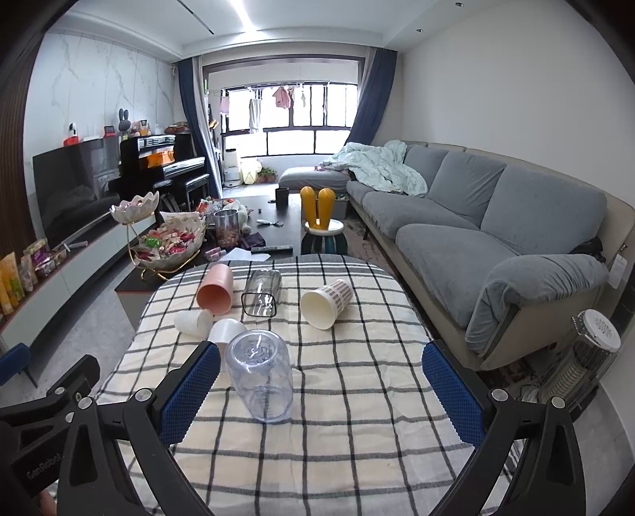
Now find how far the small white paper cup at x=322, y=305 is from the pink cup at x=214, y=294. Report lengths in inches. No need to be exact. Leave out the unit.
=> 9
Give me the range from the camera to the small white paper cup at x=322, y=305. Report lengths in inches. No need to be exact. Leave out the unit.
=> 16
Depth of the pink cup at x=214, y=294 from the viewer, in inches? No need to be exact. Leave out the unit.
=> 18
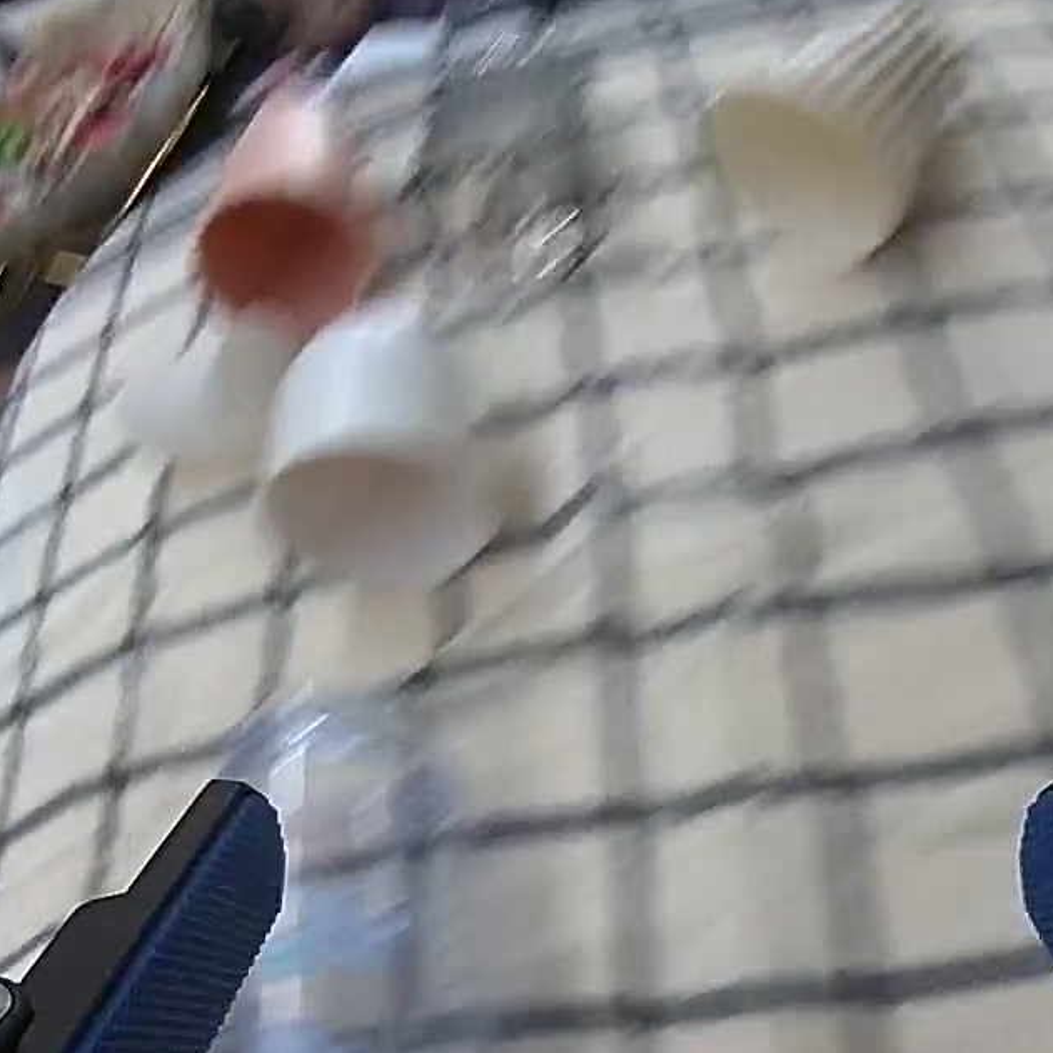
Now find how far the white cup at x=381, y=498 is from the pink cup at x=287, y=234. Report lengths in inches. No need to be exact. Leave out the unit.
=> 7
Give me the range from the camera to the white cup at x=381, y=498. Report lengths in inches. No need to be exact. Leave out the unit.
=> 11
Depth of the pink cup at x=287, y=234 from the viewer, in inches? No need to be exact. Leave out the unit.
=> 15
